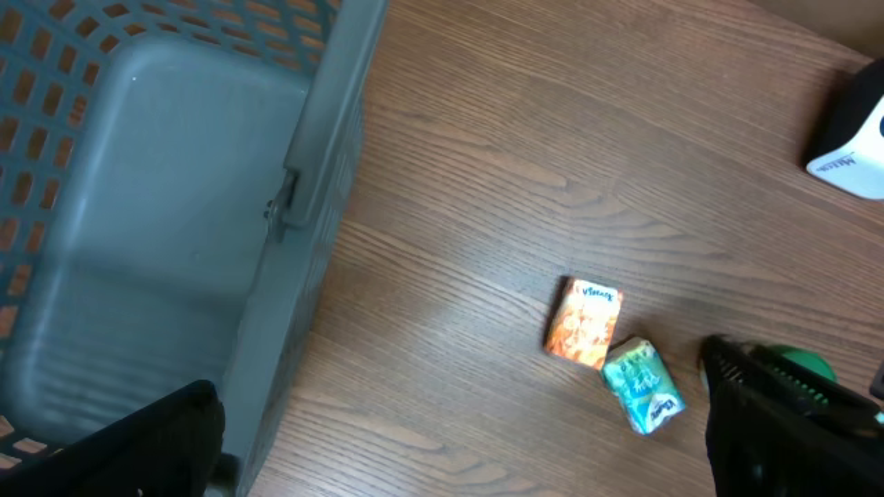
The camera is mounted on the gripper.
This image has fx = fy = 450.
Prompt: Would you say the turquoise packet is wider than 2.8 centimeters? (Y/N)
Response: Y

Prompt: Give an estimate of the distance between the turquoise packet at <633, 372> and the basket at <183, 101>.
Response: 48.2 centimeters

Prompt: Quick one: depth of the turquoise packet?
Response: 41.1 centimeters

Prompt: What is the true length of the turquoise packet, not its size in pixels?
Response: 8.0 centimeters

